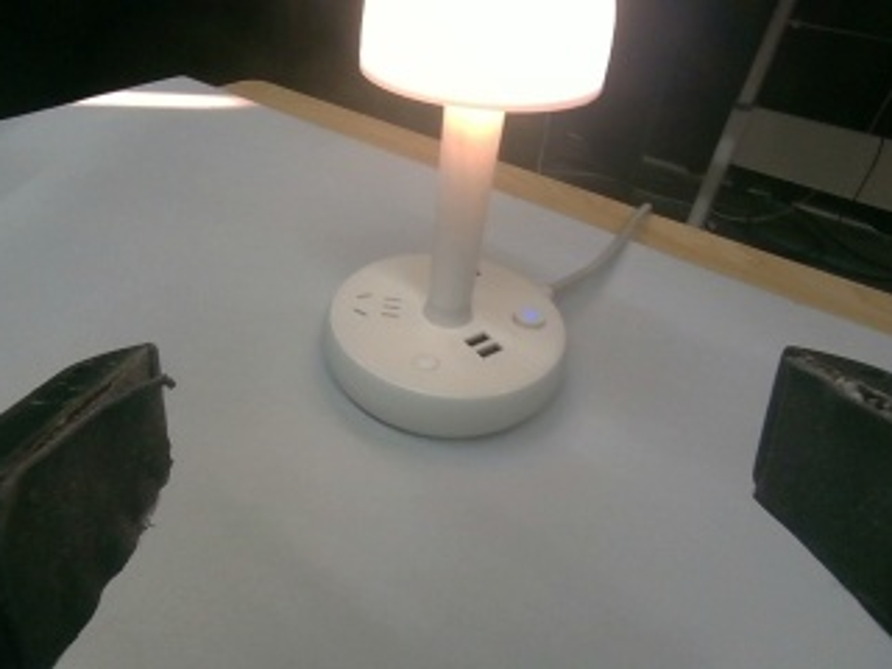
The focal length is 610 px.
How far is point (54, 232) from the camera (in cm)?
38.3
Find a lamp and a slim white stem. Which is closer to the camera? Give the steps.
Lamp: pixel (444, 335), depth ≈ 28.3 cm
Slim white stem: pixel (469, 143), depth ≈ 23.4 cm
Compare the depths: 23.4 < 28.3
Closer: slim white stem
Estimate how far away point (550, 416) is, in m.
0.288
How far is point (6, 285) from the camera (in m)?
0.337
